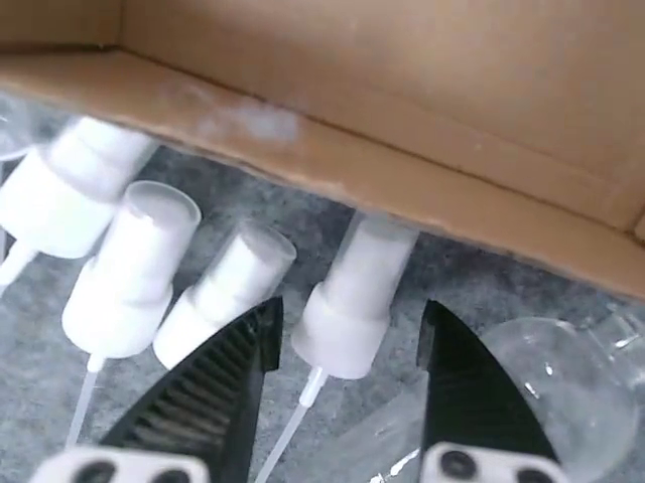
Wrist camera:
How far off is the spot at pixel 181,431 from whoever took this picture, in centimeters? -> Around 8.4 centimeters.
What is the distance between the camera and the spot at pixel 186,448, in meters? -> Around 0.081 meters.
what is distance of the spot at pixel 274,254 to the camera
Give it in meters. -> Around 0.120 meters.
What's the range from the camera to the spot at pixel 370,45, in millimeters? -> Around 107 millimeters.
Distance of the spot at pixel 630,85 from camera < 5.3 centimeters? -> No.
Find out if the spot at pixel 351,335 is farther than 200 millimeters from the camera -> No.
